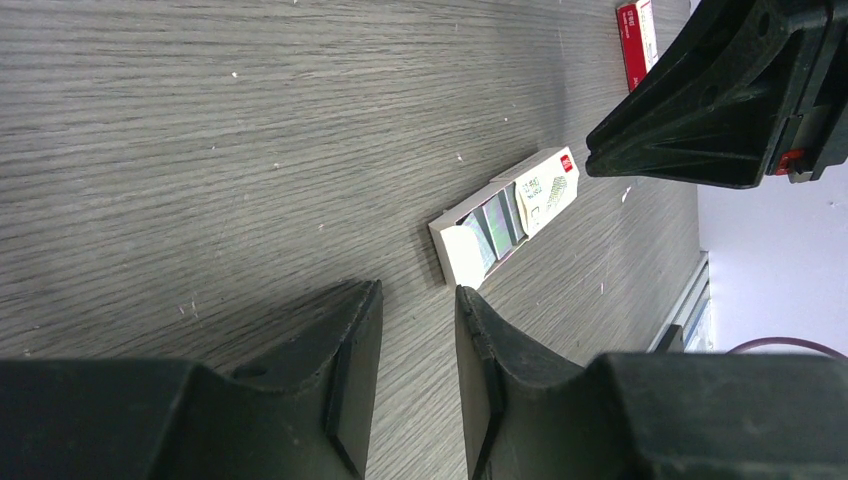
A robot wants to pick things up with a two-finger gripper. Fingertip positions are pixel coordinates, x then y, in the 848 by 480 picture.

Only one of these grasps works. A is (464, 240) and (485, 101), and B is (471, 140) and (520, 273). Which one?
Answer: B

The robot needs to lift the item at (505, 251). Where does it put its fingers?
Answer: [[487, 157], [514, 259]]

